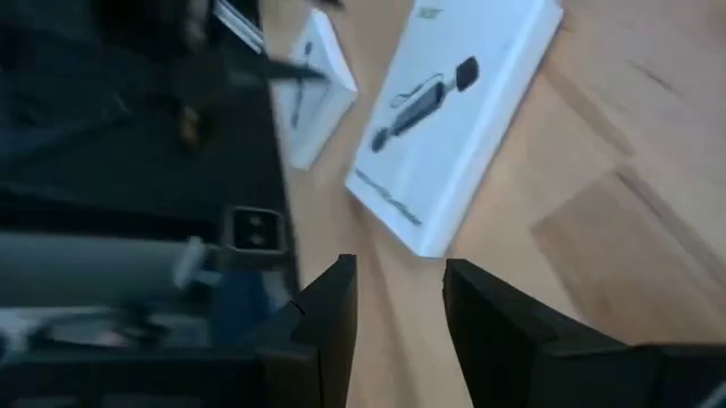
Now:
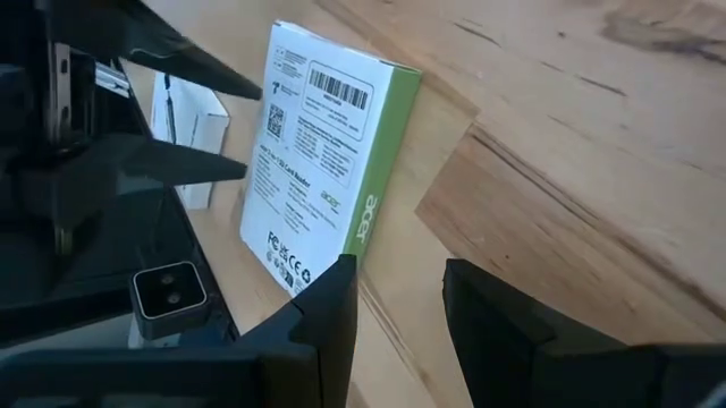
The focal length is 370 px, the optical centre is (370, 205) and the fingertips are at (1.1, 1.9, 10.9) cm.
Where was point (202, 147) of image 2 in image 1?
[318, 125]
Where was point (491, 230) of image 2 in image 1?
[611, 266]
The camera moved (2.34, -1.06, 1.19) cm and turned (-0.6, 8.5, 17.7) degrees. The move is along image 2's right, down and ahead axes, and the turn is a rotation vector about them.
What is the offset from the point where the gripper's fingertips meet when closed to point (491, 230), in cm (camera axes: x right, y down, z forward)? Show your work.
Match in image 1: (611, 266)
Lens distortion: small
Without the rotation = (611, 266) rotated by (0.6, -8.5, -17.7) degrees = (546, 195)
Parallax in x = 546 - 491 = 55 px
Pixels from centre = 546 - 370 = 176 px
Depth = (focal length * move right - pixels from centre * move ahead) / parallax = (370 * 2.34 - 176 * 1.19) / 55 = (865.8 - 209.44) / 55 = 656.36 / 55 = 11.9 cm
Right of the camera = (x - centre x) * depth / focal length = (491 - 370) * 11.9 / 370 = 3.9 cm
Down from the camera = (y - centre y) * depth / focal length = (230 - 205) * 11.9 / 370 = 0.8 cm
From the fingertips = (right, down, depth) - fingertips = (3.9, 0.8, 11.9) - (1.1, 1.9, 10.9) = (2.8, -1.1, 1.0) cm
Between the fingers? maybe
